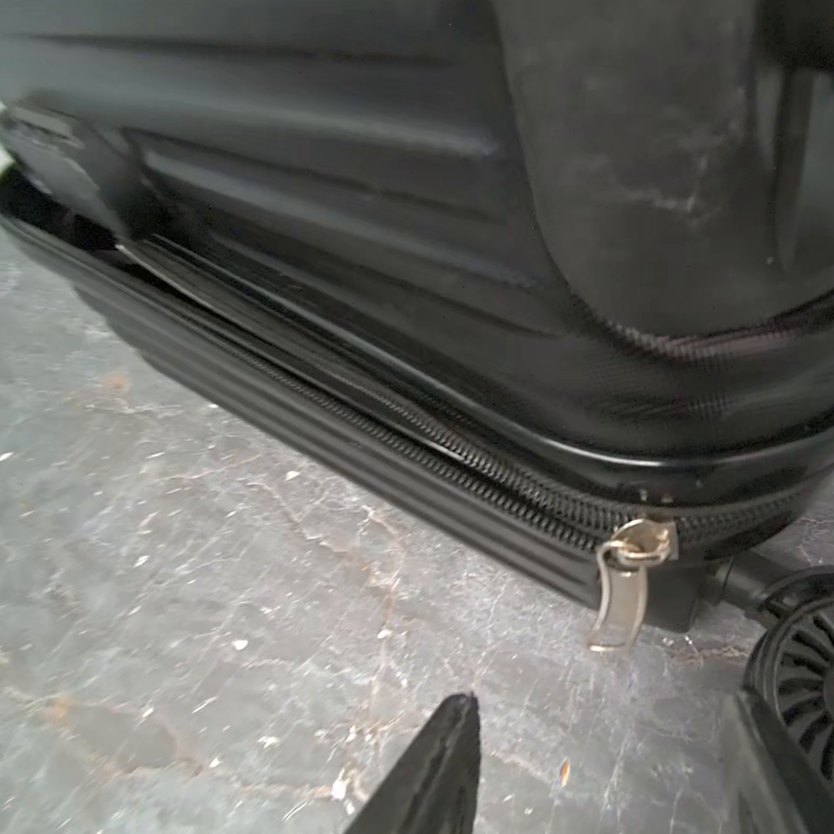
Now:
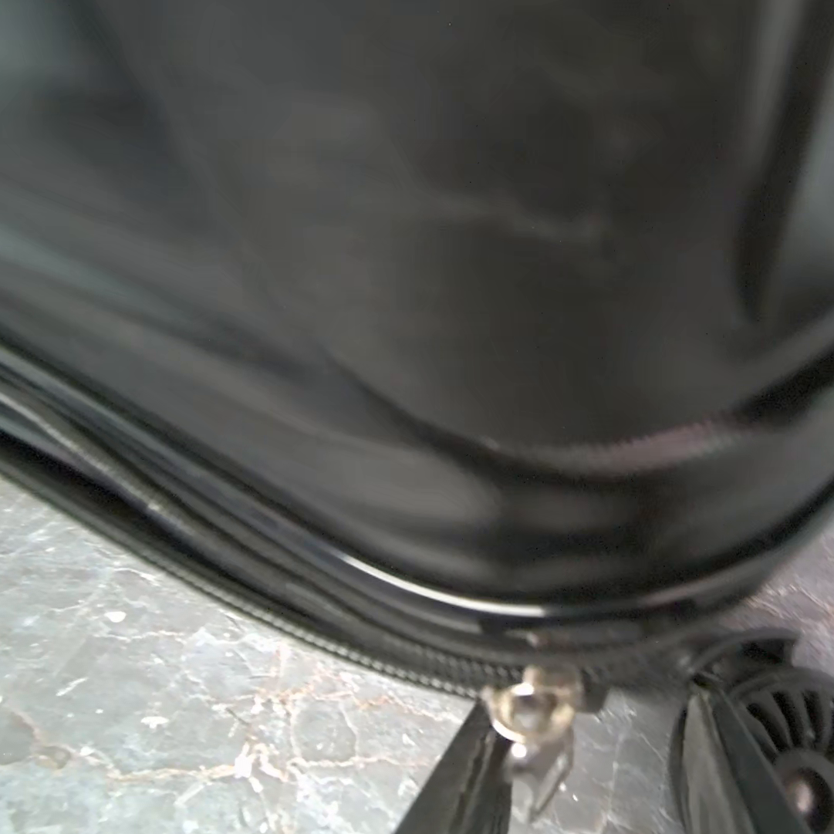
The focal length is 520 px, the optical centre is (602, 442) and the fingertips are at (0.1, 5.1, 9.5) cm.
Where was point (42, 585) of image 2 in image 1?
[184, 613]
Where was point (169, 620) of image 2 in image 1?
[282, 650]
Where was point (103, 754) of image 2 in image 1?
[228, 766]
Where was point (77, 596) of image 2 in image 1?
[211, 624]
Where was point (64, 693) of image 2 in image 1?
[199, 710]
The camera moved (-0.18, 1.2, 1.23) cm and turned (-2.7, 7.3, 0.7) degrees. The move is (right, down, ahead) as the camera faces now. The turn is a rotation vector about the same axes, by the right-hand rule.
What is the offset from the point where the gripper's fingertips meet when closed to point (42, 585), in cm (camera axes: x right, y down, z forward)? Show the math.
In image 1: (184, 613)
Lens distortion: small
Without the rotation = (184, 613) rotated by (2.7, -7.3, -0.7) degrees = (72, 611)
Disparity in x = 72 - 42 = 30 px
Pixels from centre = 72 - 602 = -530 px
Depth = (focal length · move right - pixels from centre · move ahead) / disparity = (520 · (-0.18) - (-530) · 1.23) / 30 = (-93.6 - (-651.9)) / 30 = 558.3 / 30 = 18.6 cm
Right of the camera ≈ -20.1 cm
Down from the camera ≈ 4.8 cm
From the fingertips = (right, down, depth) - fingertips = (-20.1, 4.8, 18.6) - (0.1, 5.1, 9.5) = (-20.2, -0.3, 9.1) cm
If I closed now, would that point be between the fingertips? no
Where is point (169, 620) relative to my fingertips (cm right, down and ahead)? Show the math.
In image 1: (282, 650)
Lens distortion: small, but non-square pixels can throw off triangulation
Depth by eye ≈ 17.9 cm
Right of the camera ≈ -15.0 cm
Down from the camera ≈ 5.8 cm
From the fingertips = (right, down, depth) - fingertips = (-15.0, 5.8, 17.9) - (0.1, 5.1, 9.5) = (-15.1, 0.7, 8.4) cm
If I closed now, would that point be between the fingertips? no
